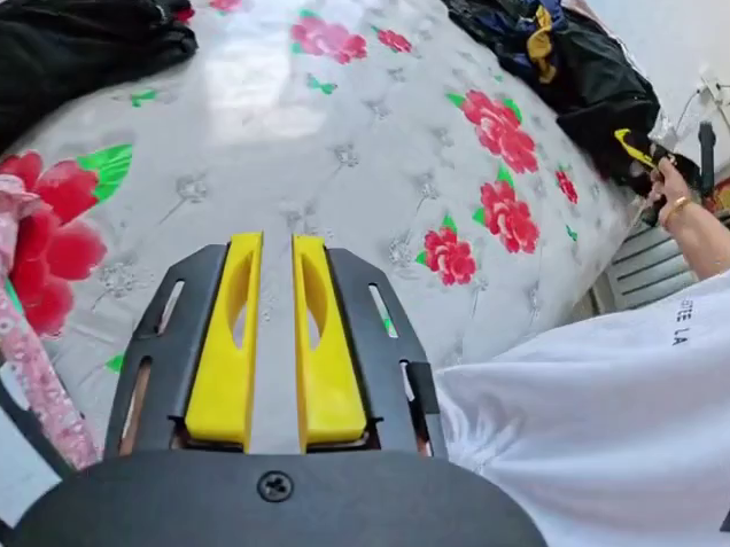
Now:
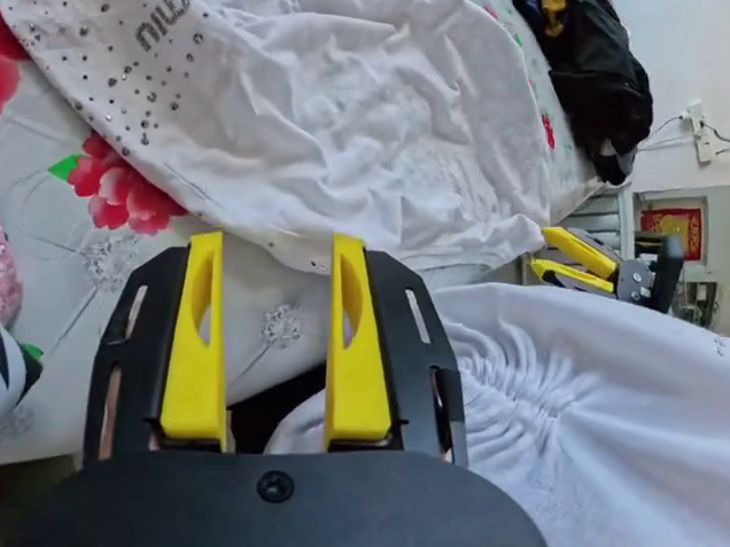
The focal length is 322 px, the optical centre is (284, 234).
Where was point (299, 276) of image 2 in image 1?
hidden
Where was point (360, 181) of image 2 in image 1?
hidden
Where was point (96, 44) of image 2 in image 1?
[126, 262]
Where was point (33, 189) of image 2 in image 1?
[98, 379]
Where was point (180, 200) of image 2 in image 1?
hidden
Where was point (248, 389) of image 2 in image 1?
hidden
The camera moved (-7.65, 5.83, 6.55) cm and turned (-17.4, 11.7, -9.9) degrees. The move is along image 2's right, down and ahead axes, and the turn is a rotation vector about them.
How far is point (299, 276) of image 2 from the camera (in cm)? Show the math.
Match in image 1: hidden, so can't triangulate
Estimated depth ≈ 27.7 cm
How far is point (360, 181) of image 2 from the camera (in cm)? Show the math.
Match in image 1: hidden, so can't triangulate
Estimated depth ≈ 31.4 cm
